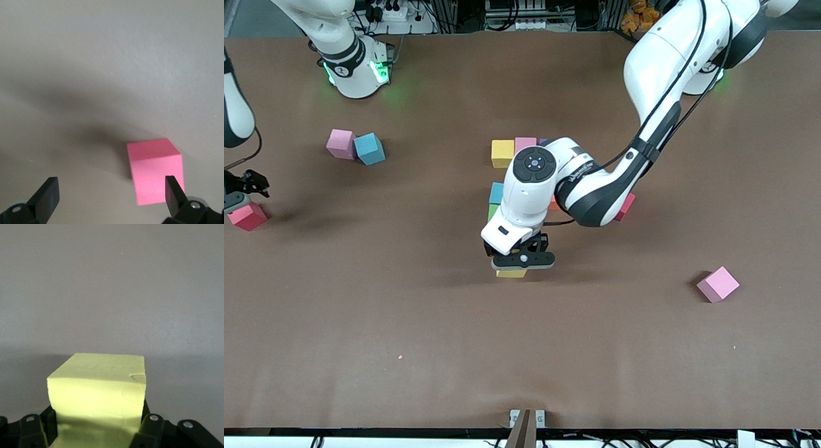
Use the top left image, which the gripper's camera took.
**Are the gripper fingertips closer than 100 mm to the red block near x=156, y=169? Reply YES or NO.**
YES

